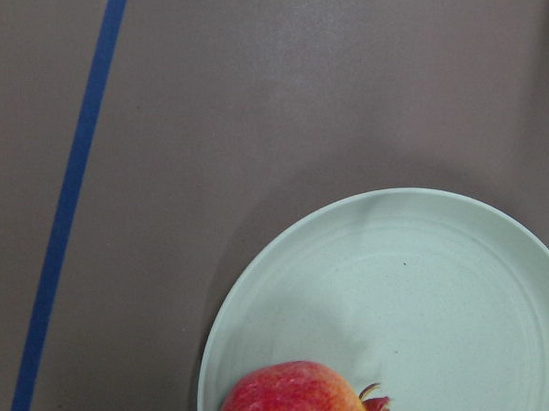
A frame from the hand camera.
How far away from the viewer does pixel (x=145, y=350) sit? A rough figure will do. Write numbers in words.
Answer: Ten inches.
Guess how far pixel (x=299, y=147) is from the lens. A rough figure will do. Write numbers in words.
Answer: Ten inches.
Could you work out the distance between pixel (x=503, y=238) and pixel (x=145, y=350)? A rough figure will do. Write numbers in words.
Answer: Nine inches.
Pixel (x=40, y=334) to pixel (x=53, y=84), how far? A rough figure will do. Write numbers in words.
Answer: Six inches.
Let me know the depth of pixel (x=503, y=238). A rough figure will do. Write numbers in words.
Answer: Ten inches.
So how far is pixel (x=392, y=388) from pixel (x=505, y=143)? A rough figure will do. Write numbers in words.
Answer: Seven inches.
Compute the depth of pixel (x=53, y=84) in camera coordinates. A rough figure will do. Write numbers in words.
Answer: Nine inches.
